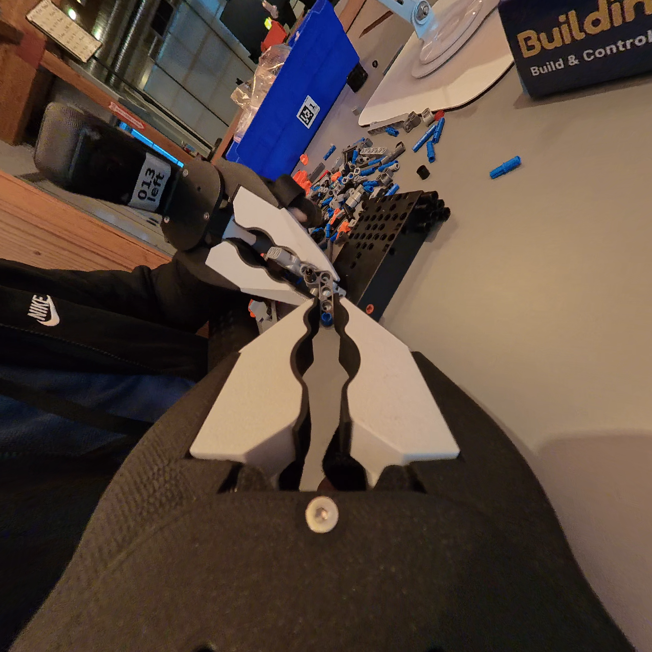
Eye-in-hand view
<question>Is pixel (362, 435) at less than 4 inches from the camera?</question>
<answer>Yes.</answer>
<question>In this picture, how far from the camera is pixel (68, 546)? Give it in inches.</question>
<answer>About 7.6 inches from the camera.</answer>
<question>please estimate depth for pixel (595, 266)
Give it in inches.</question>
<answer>The depth is 4.5 inches.</answer>
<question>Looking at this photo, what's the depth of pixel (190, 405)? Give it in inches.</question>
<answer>It's about 2.9 inches away.</answer>
